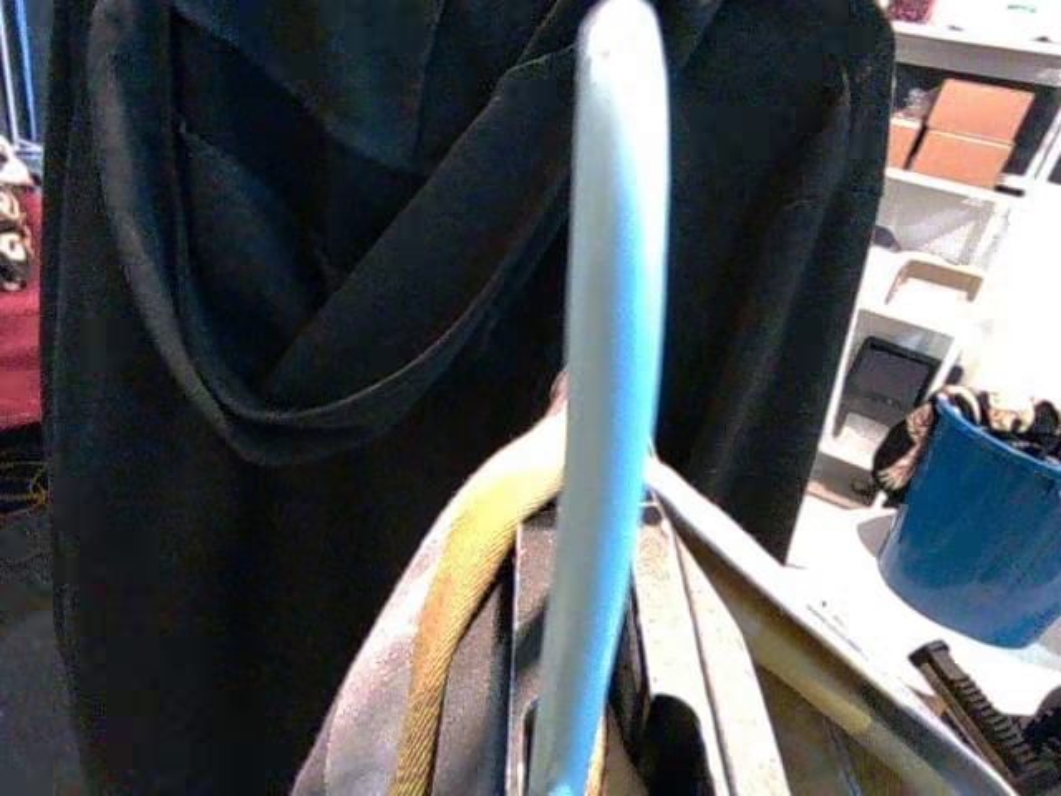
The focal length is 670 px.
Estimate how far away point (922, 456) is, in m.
1.005
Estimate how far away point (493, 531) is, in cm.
8.4
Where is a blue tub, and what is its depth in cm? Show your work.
Location: (970, 554)
Endpoints: (953, 627), (1022, 455)
Apparent span = √((1022 - 953)² + (627 - 455)²) = 185 px
Actual span ≈ 27.6 cm
Depth = focal length · actual span / apparent span = 670 · 27.6 / 185 = 100.0 cm
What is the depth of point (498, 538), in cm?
8.3
